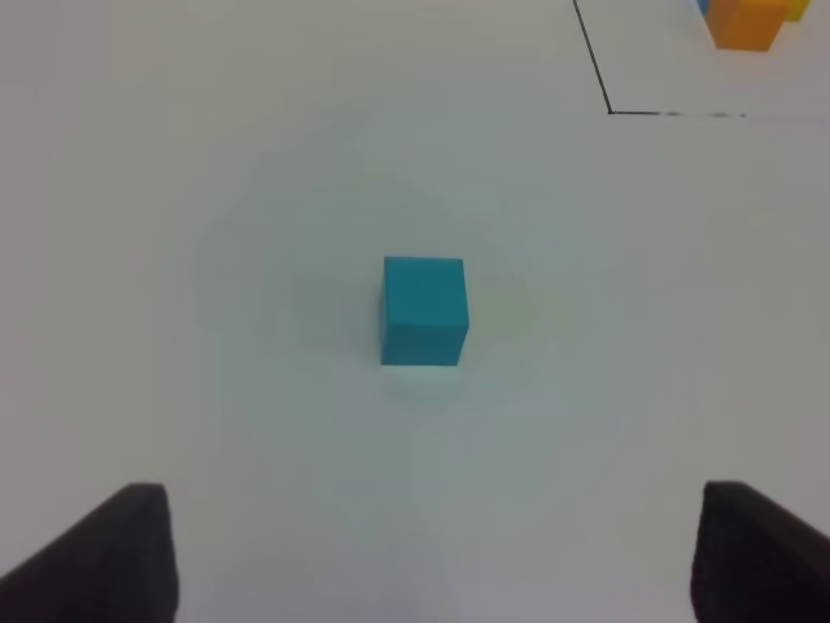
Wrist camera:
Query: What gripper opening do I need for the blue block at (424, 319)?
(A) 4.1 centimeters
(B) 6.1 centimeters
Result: A
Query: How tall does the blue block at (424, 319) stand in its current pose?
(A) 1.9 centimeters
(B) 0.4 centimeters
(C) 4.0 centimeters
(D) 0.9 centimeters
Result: C
